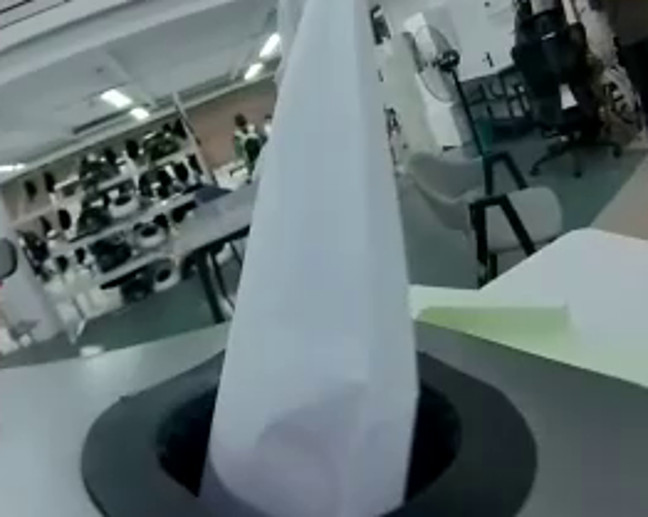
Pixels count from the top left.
What's the 3D distance pixel (238, 226) to pixel (582, 50)? Answer in feet. 7.6
What's the 3D distance pixel (169, 25) to pixel (634, 134)? Answer in feet. 13.7
What's the 3D distance pixel (124, 3) to pixel (431, 92)? Answer in feet. 11.1
